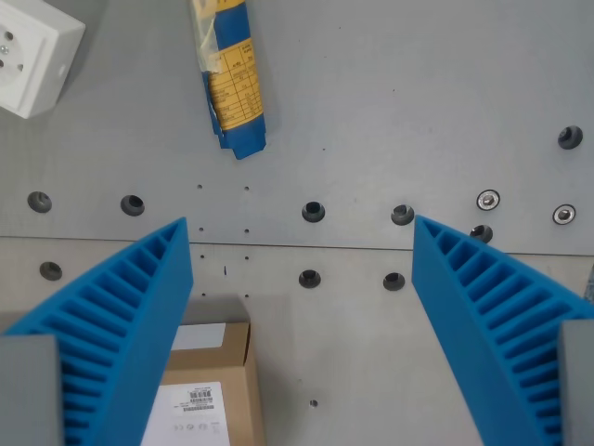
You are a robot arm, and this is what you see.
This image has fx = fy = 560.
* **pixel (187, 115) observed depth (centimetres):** 41
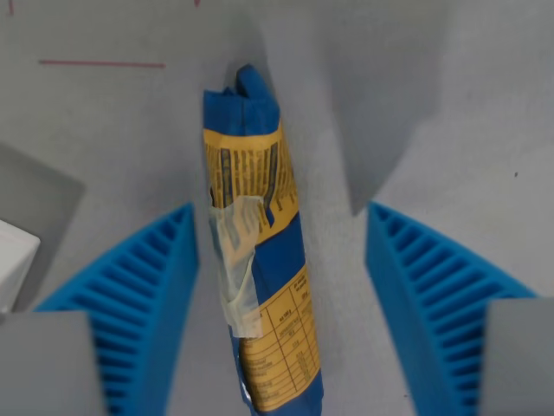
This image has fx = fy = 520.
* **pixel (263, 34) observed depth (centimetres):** 19
